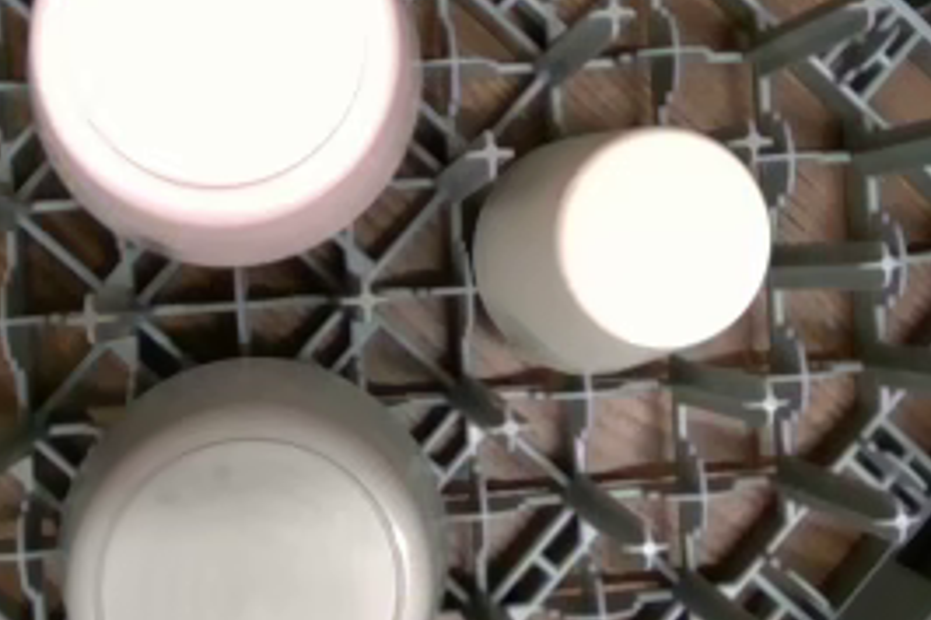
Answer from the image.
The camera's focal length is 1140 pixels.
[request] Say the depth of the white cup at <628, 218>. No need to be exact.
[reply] Approx. 29 cm
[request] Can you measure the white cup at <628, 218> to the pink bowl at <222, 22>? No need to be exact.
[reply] Approx. 12 cm
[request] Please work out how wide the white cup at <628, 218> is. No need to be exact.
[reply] Approx. 6 cm
